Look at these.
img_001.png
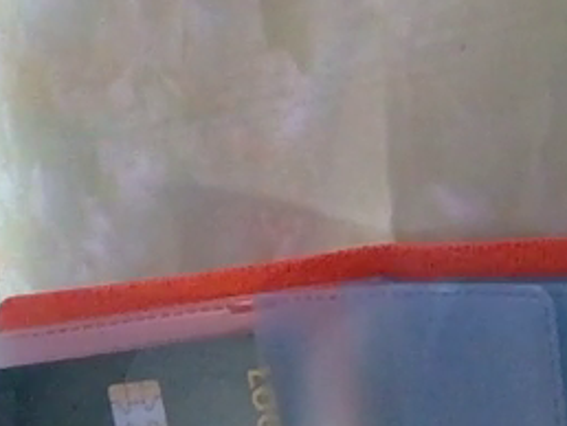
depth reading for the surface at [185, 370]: 137 millimeters
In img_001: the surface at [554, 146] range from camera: 102 millimeters
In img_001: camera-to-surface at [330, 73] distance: 134 millimeters
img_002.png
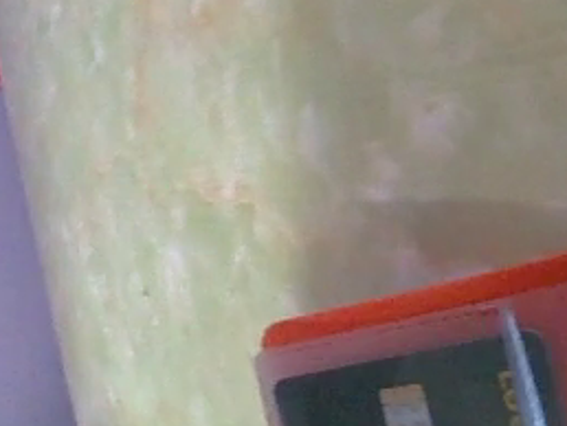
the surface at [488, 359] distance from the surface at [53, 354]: 512 millimeters
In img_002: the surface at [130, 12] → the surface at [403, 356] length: 199 millimeters
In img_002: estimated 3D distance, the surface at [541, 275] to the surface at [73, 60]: 275 millimeters
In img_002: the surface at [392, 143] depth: 178 millimeters
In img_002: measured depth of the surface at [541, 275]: 143 millimeters
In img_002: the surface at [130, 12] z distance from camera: 305 millimeters
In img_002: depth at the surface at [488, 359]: 131 millimeters
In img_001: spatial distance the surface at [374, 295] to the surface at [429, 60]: 33 millimeters
